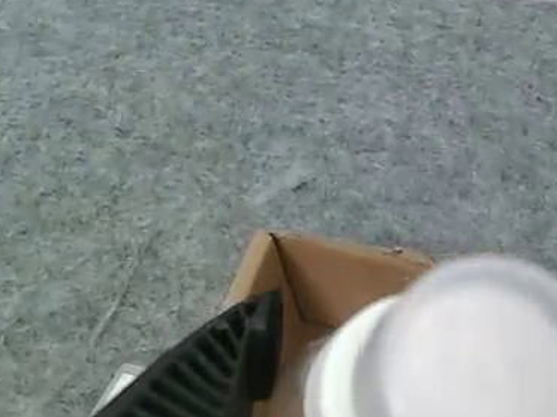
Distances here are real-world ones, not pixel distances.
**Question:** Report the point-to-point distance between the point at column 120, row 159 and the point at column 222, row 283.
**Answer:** Approximately 3.7 in

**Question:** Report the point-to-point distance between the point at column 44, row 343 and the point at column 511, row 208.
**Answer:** Approximately 9.1 in

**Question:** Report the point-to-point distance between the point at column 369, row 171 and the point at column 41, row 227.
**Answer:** Approximately 6.6 in

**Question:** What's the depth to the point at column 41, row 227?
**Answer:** Approximately 14.0 in

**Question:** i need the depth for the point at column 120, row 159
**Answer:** Approximately 14.6 in

